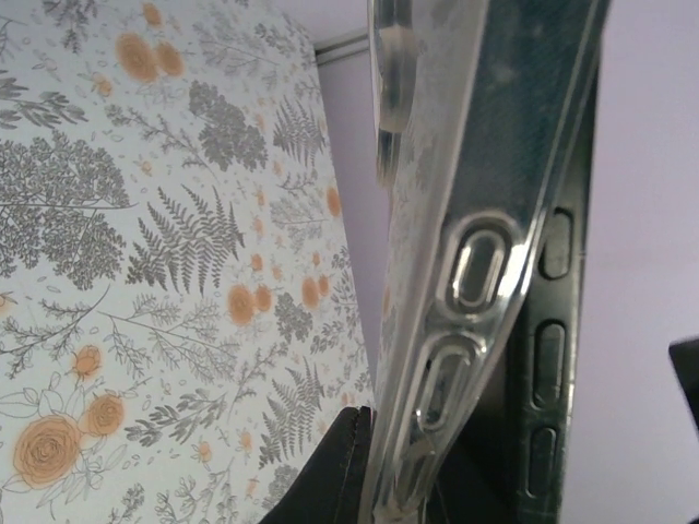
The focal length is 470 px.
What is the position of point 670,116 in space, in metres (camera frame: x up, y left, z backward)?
(0.203, -0.447, -0.623)

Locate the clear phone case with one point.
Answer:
(431, 251)

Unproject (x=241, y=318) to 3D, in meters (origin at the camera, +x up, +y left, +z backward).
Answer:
(-0.057, 0.107, -0.485)

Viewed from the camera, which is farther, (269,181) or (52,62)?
(269,181)

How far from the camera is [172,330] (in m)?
0.400

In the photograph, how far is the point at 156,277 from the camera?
0.394 m

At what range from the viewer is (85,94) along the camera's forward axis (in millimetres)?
358

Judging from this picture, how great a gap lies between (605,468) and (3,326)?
777 millimetres

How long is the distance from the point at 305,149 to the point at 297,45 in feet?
0.529

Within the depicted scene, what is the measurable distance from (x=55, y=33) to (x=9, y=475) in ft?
0.943

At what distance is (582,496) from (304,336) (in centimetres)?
51.9

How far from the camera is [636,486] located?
2.239 ft

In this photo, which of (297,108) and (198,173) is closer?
(198,173)

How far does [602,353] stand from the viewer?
2.248 feet

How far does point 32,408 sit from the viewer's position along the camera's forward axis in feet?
0.959

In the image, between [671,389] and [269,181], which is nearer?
[269,181]

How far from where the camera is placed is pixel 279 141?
1.985 feet

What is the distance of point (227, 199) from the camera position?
494mm
